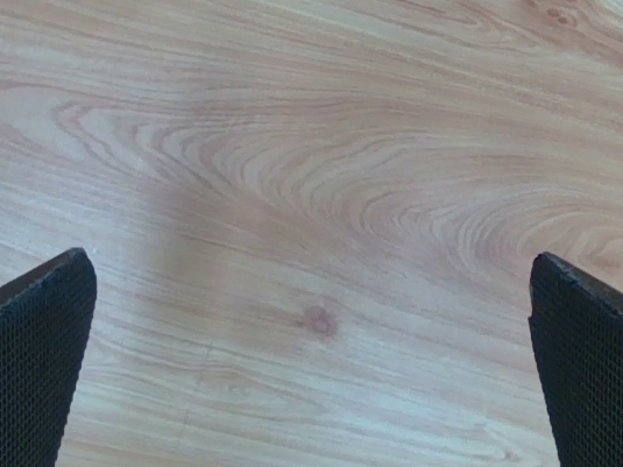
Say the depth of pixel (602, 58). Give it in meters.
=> 0.326 meters
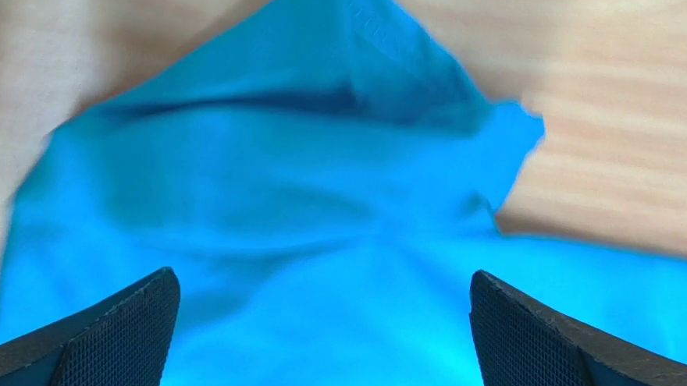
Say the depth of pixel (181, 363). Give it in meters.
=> 0.202 meters
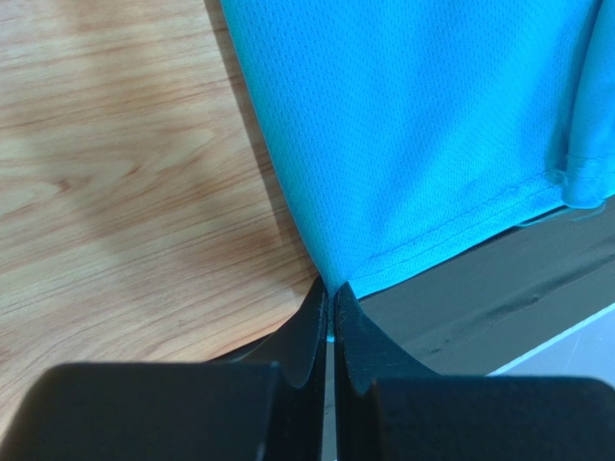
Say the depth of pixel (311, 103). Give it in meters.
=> 0.106 meters
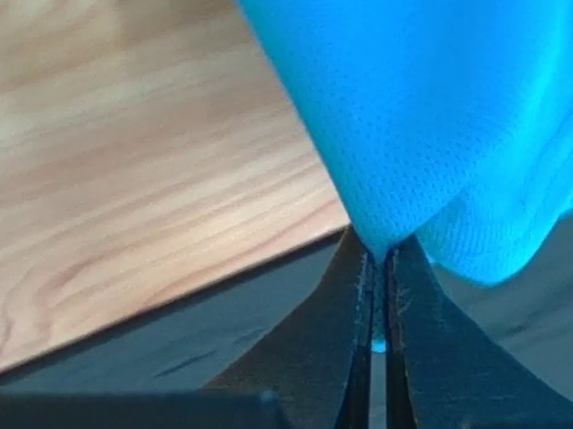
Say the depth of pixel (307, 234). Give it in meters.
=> 0.212 meters
